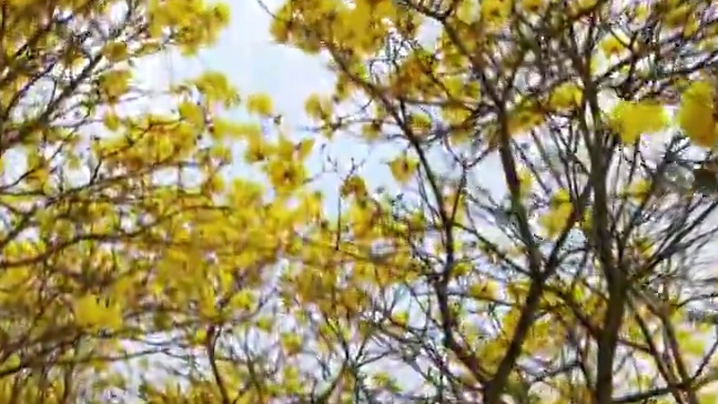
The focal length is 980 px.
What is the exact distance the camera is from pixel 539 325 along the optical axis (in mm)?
5448

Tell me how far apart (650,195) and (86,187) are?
2365mm

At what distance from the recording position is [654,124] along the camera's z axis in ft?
10.4

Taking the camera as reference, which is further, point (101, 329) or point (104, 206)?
point (104, 206)

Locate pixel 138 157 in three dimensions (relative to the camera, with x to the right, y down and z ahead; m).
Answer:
(-1.07, -0.22, 4.68)

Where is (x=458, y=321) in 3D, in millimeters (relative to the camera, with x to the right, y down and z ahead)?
(502, 602, 5018)

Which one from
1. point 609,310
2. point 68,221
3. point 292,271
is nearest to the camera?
point 609,310

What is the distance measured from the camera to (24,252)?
4.92 meters

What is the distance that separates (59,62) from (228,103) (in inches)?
39.6

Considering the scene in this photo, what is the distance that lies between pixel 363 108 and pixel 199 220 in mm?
1064

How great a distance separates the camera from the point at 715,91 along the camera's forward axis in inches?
85.1

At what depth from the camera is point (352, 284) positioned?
5.53 metres

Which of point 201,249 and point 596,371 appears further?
point 201,249

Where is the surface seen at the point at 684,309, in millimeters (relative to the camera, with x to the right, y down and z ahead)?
(1503, 493, 4648)

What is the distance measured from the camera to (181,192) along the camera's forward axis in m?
4.62

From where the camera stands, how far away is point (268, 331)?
20.7 feet

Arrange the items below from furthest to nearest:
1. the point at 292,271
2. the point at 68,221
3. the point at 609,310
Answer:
the point at 292,271 → the point at 68,221 → the point at 609,310

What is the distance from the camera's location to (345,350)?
5.42 metres

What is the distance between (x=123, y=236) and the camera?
13.4 ft

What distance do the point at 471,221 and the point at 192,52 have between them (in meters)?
1.61

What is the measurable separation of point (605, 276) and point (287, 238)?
6.78 ft

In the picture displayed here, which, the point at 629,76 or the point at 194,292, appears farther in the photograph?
the point at 194,292

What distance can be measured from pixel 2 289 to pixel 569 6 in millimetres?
2640
